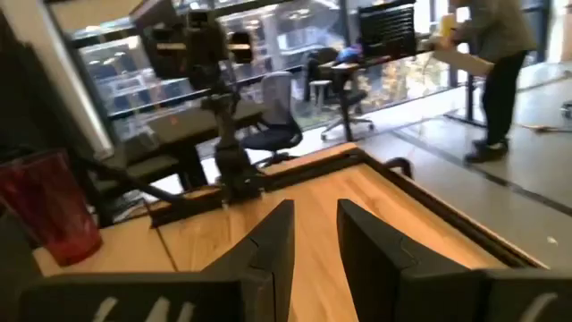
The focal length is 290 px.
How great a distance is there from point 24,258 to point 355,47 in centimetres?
296.9

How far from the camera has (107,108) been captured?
3.357m

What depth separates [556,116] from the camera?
289.0cm

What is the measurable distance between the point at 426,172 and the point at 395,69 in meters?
1.936

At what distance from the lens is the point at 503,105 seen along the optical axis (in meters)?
2.343

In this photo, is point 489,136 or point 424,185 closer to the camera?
point 424,185

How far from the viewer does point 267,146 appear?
9.841 ft

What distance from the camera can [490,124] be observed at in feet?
8.146

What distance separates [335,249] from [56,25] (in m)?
3.842

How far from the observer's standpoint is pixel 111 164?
3.918 ft

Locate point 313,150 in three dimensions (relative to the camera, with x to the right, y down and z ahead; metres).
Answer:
(0.260, -0.139, 3.460)

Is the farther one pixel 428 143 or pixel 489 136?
pixel 428 143

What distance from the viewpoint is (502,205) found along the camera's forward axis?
1878mm

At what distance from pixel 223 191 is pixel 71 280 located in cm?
80.1

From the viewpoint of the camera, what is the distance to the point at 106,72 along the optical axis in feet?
10.601

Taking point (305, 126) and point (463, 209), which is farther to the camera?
point (305, 126)

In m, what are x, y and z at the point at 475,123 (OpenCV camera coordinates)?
(2.044, -0.427, 3.197)
